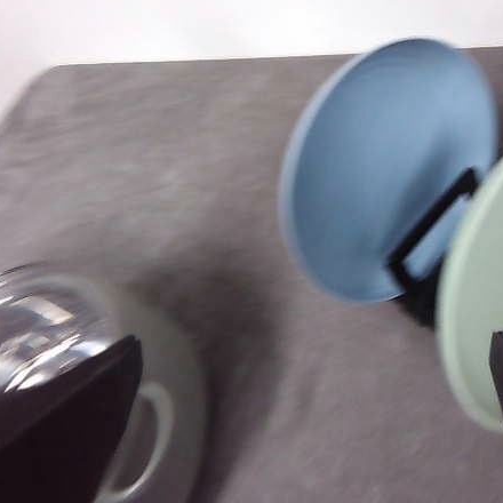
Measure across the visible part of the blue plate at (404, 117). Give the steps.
True size ≈ 19.4 cm
Edges: (304, 270), (457, 50)
Apparent size = √((457 - 304)² + (270 - 50)²) = 268 px
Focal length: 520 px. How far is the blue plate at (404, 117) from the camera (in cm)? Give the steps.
Distance = focal length × true size / apparent size = 520 × 19.4 / 268 = 37.6 cm
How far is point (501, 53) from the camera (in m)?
0.564
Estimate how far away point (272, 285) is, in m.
0.513
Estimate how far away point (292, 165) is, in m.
0.339
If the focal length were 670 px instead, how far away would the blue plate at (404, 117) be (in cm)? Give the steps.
Distance = focal length × true size / apparent size = 670 × 19.4 / 268 = 48.5 cm
